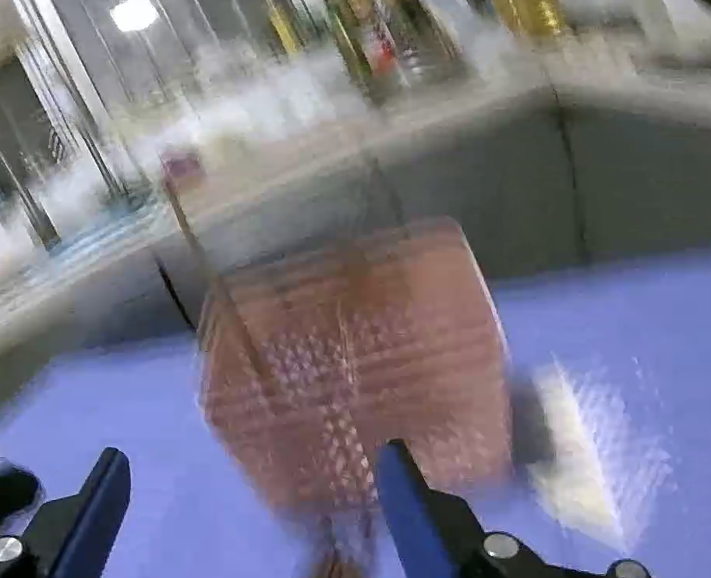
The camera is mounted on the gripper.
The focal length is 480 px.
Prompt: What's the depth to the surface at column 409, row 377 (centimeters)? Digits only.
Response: 22.2

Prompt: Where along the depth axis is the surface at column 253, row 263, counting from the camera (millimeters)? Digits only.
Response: 727

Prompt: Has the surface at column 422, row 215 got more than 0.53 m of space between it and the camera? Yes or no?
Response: yes

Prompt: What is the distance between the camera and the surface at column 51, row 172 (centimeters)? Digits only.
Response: 104.2

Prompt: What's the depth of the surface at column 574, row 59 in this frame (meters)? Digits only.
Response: 0.791

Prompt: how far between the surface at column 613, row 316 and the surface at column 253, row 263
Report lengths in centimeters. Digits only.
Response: 52.7

